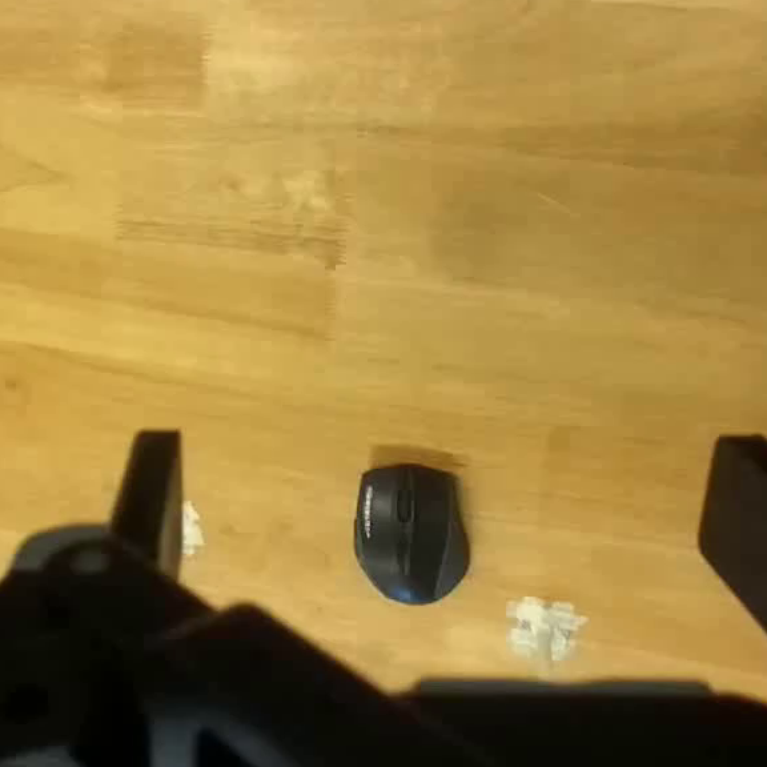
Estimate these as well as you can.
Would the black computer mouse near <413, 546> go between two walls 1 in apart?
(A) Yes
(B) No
(B) No
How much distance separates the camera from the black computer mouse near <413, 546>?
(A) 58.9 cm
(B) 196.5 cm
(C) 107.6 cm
(A) 58.9 cm
